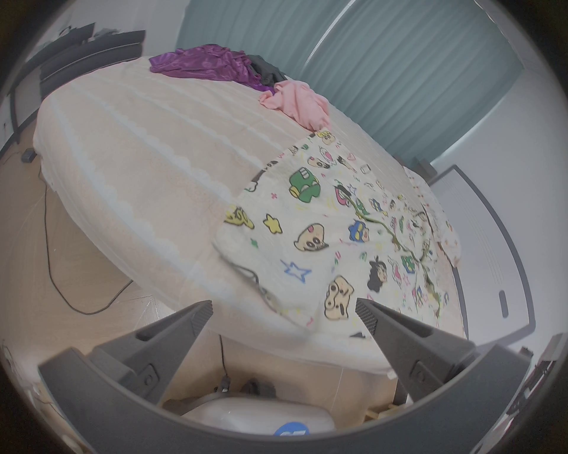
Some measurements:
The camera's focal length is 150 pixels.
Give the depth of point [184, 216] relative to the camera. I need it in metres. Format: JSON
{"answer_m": 0.122}
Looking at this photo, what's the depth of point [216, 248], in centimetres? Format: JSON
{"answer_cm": 12.3}
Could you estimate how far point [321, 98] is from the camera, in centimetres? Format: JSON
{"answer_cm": 37.5}
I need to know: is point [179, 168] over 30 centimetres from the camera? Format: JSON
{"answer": false}
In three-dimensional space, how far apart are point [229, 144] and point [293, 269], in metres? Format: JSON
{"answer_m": 0.183}
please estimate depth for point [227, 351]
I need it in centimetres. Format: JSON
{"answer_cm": 11.0}
